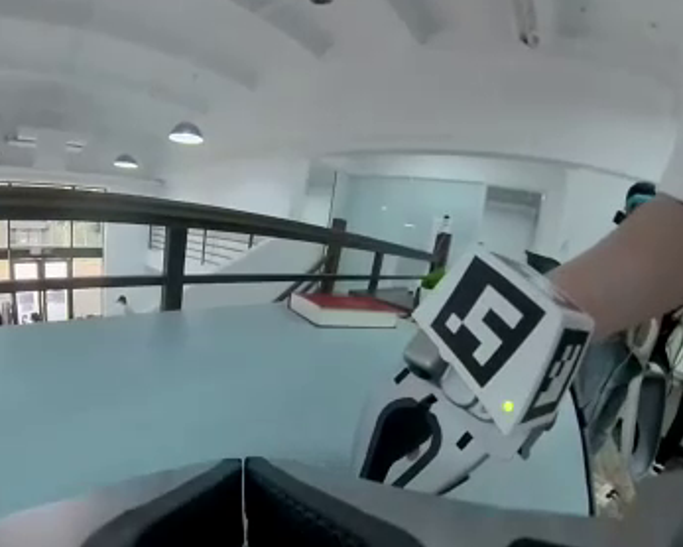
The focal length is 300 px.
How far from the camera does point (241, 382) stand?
37.3cm

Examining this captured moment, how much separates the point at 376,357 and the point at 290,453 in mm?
368

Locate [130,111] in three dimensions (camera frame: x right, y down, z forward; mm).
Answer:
(-3691, -3314, 4440)

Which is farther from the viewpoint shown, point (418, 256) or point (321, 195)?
point (321, 195)

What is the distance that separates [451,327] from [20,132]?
685.5 centimetres

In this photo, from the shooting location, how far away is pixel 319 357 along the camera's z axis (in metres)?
0.539

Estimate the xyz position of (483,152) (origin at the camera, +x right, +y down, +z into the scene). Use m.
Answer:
(1.789, -1.491, 3.704)

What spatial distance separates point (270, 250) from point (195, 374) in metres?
3.404

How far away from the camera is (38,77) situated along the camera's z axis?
2.741m

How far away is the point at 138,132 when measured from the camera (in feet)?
16.156

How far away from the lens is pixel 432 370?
0.584 ft

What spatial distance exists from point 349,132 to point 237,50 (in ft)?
6.867

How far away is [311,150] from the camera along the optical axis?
4810mm

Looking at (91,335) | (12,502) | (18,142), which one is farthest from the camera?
(18,142)

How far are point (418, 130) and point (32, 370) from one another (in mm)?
4533

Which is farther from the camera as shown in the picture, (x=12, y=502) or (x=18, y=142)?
(x=18, y=142)

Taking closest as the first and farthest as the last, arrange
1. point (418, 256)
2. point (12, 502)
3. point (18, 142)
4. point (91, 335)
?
1. point (12, 502)
2. point (91, 335)
3. point (418, 256)
4. point (18, 142)

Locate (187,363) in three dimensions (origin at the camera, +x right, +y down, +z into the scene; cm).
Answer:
(-22.5, 13.3, 38.7)

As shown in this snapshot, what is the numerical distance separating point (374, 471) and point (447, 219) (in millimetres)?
3680

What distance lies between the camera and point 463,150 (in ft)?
12.471

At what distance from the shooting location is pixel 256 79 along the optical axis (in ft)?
15.757

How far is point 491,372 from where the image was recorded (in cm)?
14.3

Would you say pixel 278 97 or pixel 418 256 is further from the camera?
pixel 278 97
